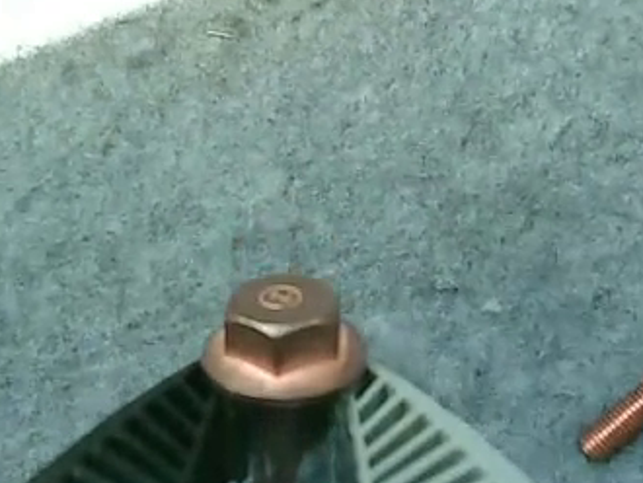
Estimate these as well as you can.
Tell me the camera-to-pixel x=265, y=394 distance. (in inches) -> 4.4
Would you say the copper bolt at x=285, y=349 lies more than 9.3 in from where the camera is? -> no
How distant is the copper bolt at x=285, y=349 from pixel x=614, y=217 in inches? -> 7.1
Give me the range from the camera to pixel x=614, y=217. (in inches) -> 10.4
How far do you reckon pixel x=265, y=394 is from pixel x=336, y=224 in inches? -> 6.4
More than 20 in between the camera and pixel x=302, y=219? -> no
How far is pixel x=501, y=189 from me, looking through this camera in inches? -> 10.5
